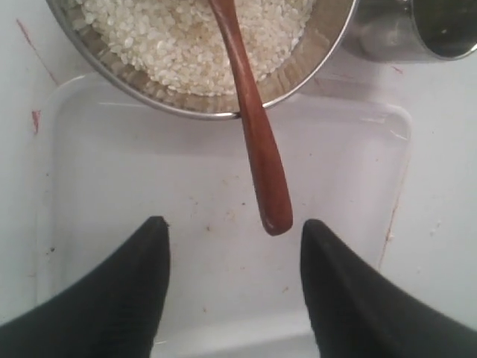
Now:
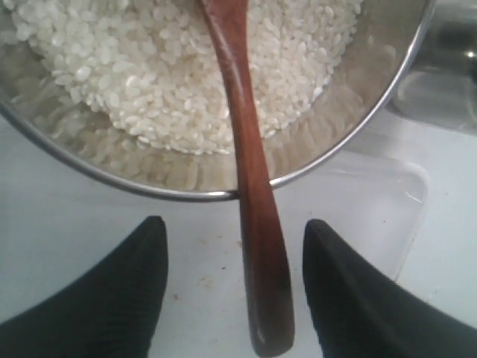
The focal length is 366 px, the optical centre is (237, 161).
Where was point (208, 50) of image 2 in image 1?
[210, 17]
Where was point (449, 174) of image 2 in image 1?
[428, 114]
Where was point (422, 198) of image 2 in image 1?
[407, 136]
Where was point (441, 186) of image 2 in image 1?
[423, 124]
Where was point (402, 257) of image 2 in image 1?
[396, 190]
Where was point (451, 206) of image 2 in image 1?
[435, 143]
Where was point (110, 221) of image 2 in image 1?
[151, 167]
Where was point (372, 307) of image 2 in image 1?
on the gripper
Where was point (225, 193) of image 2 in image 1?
[231, 114]
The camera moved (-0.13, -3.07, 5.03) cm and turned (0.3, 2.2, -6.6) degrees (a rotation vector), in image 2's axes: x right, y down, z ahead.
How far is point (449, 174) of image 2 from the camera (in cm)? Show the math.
Same point in image 1: (428, 114)
Lens distortion: small
Without the rotation = (428, 114) rotated by (-0.3, -2.2, 6.6) degrees = (414, 138)
Disparity in y = 138 - 174 = -36 px
Pixels from centre = 138 - 161 = -23 px
Depth = (focal length · move down - pixels from centre · move ahead) / disparity = (366 · (-3.07) - (-23) · 5.03) / (-36) = (-1123.62 - (-115.69)) / (-36) = -1007.93 / (-36) = 28.0 cm
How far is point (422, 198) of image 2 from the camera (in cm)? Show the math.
Same point in image 1: (407, 136)
Lens distortion: small
Without the rotation = (407, 136) rotated by (-0.3, -2.2, 6.6) degrees = (392, 157)
Disparity in y = 157 - 198 = -41 px
Pixels from centre = 157 - 161 = -4 px
Depth = (focal length · move down - pixels from centre · move ahead) / disparity = (366 · (-3.07) - (-4) · 5.03) / (-41) = (-1123.62 - (-20.12)) / (-41) = -1103.5 / (-41) = 26.9 cm
